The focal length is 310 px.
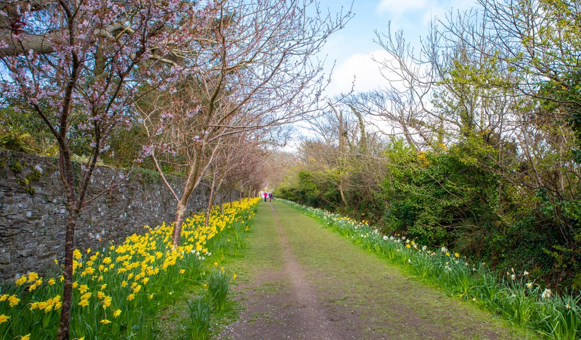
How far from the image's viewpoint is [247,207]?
17609 mm

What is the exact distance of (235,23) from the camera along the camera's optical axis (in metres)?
4.64

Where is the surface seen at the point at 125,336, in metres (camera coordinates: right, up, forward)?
(-1.54, -1.55, 2.87)

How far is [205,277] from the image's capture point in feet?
16.6

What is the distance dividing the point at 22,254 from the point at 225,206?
483 inches

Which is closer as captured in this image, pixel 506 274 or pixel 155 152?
pixel 506 274

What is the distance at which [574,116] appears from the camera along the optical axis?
149 inches

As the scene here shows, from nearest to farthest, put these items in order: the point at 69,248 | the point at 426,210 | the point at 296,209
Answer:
the point at 69,248, the point at 426,210, the point at 296,209

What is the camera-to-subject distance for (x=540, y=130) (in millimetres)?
5406

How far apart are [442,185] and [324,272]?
3.67 metres

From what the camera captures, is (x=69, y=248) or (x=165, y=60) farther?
(x=165, y=60)

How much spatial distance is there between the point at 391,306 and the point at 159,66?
408 cm

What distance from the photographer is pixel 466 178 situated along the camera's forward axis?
7016 millimetres

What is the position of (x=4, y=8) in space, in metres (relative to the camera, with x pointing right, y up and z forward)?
(-1.90, 1.07, 2.05)

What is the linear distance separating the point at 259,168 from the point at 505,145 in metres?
12.1

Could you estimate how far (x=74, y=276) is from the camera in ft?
11.8

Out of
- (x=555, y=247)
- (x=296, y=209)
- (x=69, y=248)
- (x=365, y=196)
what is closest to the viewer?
(x=69, y=248)

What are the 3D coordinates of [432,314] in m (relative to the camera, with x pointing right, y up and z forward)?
(1.79, -1.82, 3.88)

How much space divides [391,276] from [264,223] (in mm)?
9249

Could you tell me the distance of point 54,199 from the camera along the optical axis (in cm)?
428

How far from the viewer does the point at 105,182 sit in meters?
5.76

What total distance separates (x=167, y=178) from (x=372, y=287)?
740 centimetres

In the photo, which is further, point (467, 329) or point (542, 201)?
point (542, 201)
